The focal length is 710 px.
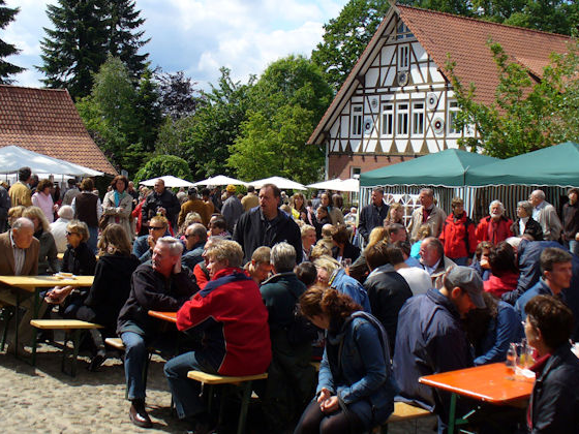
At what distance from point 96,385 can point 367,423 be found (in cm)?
325

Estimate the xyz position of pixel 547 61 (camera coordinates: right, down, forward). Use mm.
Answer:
(11700, -7059, 32295)

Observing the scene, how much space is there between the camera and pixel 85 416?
18.4ft

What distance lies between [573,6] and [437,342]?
4361cm

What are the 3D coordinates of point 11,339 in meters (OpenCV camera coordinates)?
(-3.09, 1.36, 7.86)

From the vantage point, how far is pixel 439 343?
4394 millimetres

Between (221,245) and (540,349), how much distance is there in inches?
100

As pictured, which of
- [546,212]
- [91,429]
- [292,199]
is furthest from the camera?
[292,199]

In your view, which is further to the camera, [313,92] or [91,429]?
[313,92]

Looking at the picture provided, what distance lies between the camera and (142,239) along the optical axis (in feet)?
29.4

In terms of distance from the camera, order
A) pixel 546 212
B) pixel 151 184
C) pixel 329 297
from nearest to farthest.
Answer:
1. pixel 329 297
2. pixel 546 212
3. pixel 151 184

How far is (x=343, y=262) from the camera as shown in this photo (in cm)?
775

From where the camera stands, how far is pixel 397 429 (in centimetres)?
575

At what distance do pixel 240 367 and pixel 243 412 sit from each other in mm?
343

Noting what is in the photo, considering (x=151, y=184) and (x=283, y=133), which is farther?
(x=283, y=133)

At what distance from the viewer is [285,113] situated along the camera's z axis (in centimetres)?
4038

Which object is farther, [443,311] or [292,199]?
[292,199]

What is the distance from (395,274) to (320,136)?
93.3ft

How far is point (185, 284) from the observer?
6.21m

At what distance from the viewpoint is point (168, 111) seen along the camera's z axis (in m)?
56.4

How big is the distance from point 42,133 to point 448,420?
2896cm

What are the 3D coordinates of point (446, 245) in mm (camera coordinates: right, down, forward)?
(2394, 435, 10865)

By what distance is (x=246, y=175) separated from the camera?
3616 centimetres
